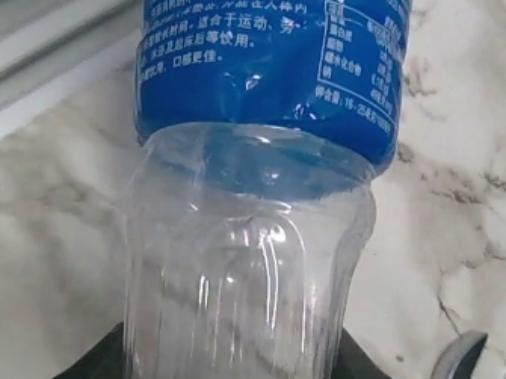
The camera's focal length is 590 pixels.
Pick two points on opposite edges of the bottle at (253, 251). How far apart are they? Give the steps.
Actual span ≈ 4.7 cm
Edge pixels: (128, 239), (355, 262)
Apparent span = √((355 − 128)² + (262 − 239)²) = 228 px
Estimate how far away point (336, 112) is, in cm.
11.1
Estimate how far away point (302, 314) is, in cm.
11.4
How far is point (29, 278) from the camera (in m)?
0.173
